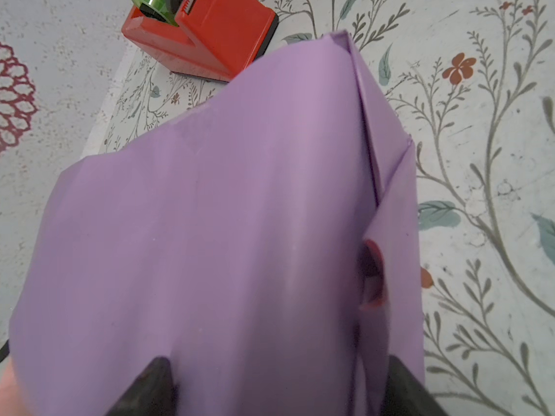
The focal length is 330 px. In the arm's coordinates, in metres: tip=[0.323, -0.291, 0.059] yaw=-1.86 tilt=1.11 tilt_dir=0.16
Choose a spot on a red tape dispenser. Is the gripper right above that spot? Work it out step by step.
Red tape dispenser: at (217, 35)
Spot straight below the gripper: (276, 377)
Error right in the picture ≈ -0.069 m
Error up in the picture ≈ 0.204 m
Picture right, in the arm's axes = (cos(yaw), sin(yaw)) = (cos(-1.86), sin(-1.86)) = (-0.285, -0.958)
Picture up, in the arm's axes = (-sin(yaw), cos(yaw)) = (0.958, -0.285)
Move = error right × picture right + error up × picture up = -0.069 × (-0.285, -0.958) + 0.204 × (0.958, -0.285) = (0.215, 0.008) m
New position = tip + move = (0.323, -0.291) + (0.215, 0.008) = (0.538, -0.283) m
Distance to move = √(0.215² + 0.008²) = 0.215 m
Lined up (within 0.02 m)? 0.215 ≥ 0.02, so no
